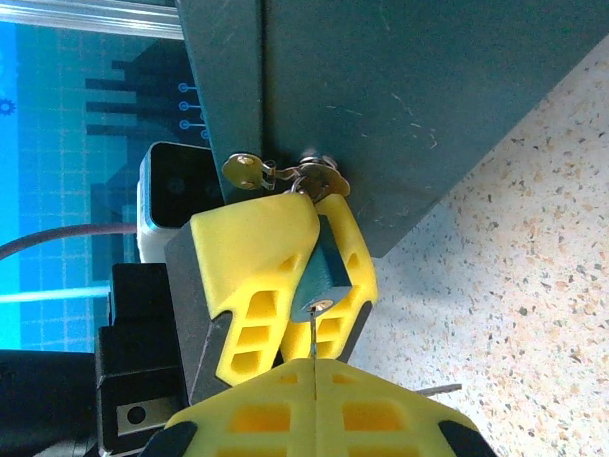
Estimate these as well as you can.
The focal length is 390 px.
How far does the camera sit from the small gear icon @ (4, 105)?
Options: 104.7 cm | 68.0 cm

68.0 cm

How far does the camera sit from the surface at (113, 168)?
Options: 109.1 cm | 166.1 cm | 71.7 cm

71.7 cm

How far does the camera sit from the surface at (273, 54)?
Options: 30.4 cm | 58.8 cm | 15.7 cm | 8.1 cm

8.1 cm

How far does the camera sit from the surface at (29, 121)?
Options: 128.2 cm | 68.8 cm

68.8 cm

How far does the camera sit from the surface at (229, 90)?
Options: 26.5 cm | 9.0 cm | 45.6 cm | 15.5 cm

9.0 cm

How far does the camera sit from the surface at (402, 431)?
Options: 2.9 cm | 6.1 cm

6.1 cm

